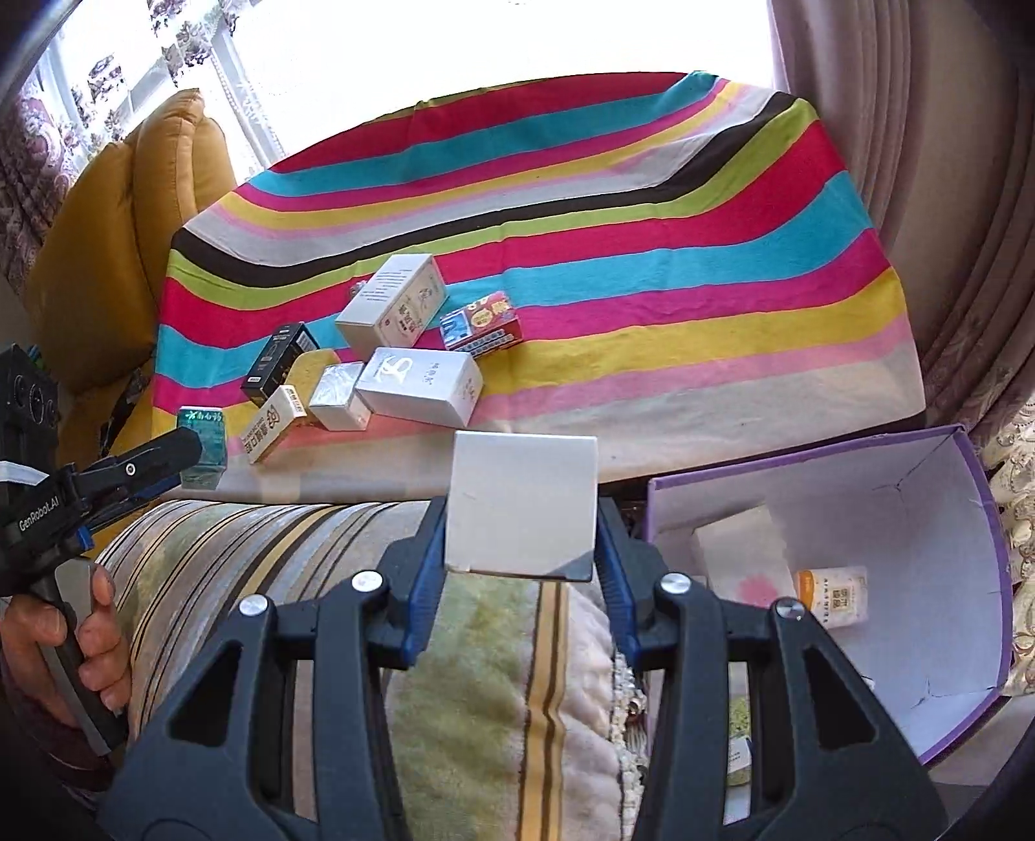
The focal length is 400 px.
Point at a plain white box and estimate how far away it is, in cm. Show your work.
Position in the image: (523, 497)
Edge pixels: (447, 502), (596, 510)
Span in pixels = sqrt((596 - 447)**2 + (510 - 502)**2) = 149 px
Actual span ~ 4.0 cm
Depth = focal length * actual span / span in pixels = 400 * 4.0 / 149 = 10.7 cm
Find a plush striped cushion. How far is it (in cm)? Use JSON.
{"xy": [479, 634], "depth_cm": 13.7}
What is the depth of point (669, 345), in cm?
28.7
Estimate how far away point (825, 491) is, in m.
0.261
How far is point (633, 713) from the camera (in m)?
0.135
